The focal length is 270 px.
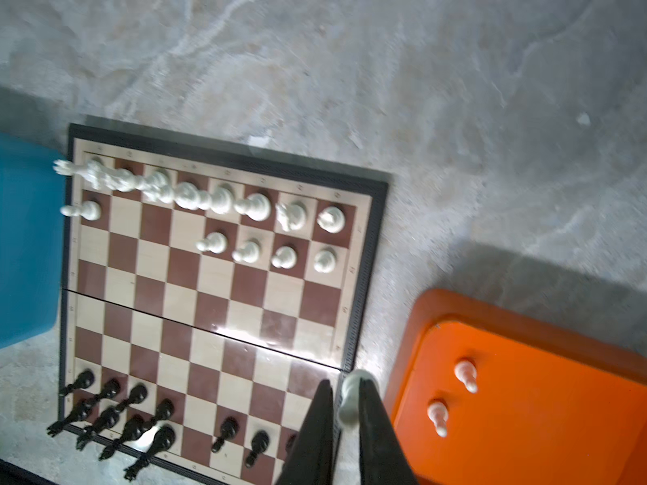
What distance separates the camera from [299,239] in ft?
0.73

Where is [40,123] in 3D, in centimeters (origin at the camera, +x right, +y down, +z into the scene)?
(-27.4, -10.9, 28.8)

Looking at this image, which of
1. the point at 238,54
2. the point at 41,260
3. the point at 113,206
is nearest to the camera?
the point at 238,54

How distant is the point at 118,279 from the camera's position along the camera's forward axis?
26.6 centimetres

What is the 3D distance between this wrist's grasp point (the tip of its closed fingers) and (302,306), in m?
0.13

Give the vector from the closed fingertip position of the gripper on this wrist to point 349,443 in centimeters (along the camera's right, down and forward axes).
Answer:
(1.8, 11.9, 15.2)

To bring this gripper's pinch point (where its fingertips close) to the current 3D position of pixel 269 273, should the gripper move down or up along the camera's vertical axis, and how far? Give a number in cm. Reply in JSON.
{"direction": "up", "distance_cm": 2.5}

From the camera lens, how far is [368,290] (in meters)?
0.23

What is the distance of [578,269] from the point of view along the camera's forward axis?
0.19 metres

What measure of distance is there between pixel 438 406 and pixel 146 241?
0.923 feet

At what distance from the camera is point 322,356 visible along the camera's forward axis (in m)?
0.23

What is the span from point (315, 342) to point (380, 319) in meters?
0.06

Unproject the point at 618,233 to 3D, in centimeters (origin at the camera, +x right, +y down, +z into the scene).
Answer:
(21.1, -0.6, 17.9)

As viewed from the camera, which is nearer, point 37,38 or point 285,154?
point 285,154

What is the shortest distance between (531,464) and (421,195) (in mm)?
220

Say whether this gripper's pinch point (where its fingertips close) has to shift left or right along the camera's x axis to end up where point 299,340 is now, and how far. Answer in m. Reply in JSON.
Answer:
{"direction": "left", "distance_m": 0.025}

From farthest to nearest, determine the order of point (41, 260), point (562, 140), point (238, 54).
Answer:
point (41, 260) > point (238, 54) > point (562, 140)

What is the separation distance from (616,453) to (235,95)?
0.40 meters

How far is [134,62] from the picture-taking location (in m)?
0.26

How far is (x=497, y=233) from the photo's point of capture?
19.9 centimetres

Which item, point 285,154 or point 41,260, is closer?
point 285,154

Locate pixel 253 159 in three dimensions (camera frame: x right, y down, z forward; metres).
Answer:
(-0.055, -0.063, 0.225)

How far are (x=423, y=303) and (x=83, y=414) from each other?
338 mm

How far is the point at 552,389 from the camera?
199mm

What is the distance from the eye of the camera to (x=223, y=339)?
0.812 feet

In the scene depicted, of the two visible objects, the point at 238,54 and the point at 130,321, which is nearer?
the point at 238,54

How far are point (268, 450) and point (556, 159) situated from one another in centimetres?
32.1
